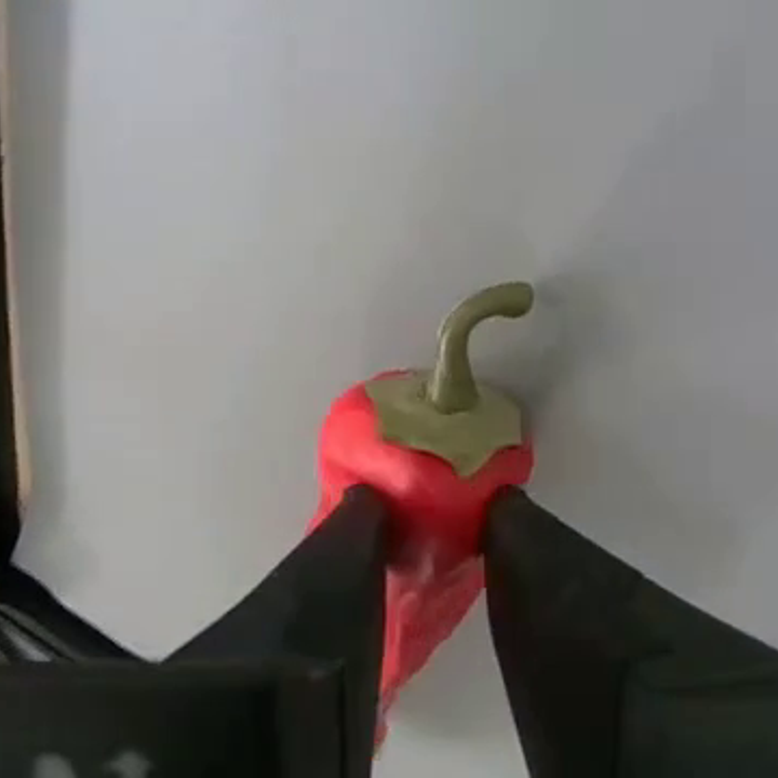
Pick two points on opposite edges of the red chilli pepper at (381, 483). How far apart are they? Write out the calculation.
Actual span ≈ 2.5 cm
Edges: (318, 457), (480, 524)
Span in the image = √((480 - 318)² + (524 - 457)²) = 175 px
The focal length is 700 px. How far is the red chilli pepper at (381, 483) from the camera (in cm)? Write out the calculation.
Depth = focal length · actual span / span in the image = 700 · 2.5 / 175 = 10.0 cm
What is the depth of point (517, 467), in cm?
9.9
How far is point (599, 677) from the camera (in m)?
0.066
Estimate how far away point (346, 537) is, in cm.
8.6
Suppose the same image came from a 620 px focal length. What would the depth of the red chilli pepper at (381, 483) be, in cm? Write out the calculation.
Depth = focal length · actual span / span in the image = 620 · 2.5 / 175 = 8.9 cm
